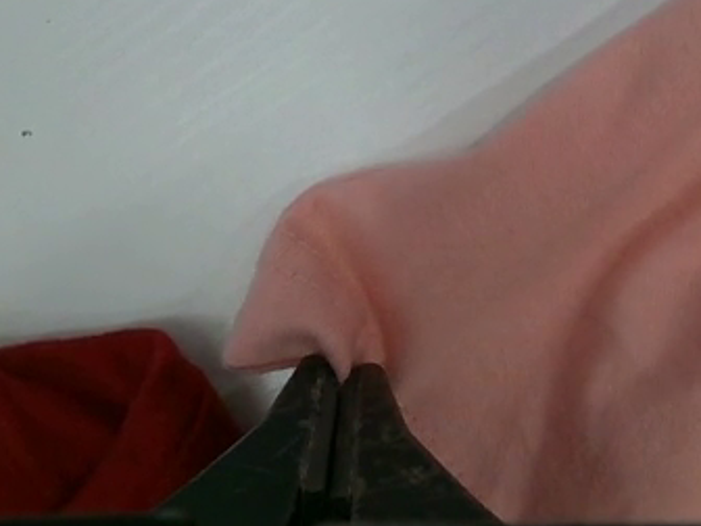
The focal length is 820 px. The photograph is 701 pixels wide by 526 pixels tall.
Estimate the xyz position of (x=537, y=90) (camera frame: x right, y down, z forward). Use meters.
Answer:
(0.033, -0.030, 0.143)

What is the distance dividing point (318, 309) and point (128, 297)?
0.04 metres

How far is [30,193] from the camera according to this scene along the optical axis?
16.3cm

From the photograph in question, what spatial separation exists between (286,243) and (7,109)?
6.3cm

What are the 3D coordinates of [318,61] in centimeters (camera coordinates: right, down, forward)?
(-0.6, -3.7, 15.0)

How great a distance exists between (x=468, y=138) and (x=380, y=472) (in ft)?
0.24

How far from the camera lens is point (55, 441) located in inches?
5.92

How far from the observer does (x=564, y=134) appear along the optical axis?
5.43 inches

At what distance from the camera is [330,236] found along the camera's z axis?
0.15 m

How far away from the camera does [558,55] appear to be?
5.60 inches

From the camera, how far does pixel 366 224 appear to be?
0.14m

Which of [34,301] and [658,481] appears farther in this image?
[34,301]

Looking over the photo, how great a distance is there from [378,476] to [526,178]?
0.07 m

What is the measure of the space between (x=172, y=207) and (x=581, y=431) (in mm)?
86

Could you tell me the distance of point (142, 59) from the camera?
15.6 centimetres

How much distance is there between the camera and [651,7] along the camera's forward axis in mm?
139

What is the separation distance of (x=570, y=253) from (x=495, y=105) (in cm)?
3.0

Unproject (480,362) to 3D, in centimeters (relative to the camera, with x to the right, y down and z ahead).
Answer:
(2.3, 1.7, 14.1)

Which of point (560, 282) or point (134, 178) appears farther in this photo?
point (134, 178)

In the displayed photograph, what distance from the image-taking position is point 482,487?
0.469 ft
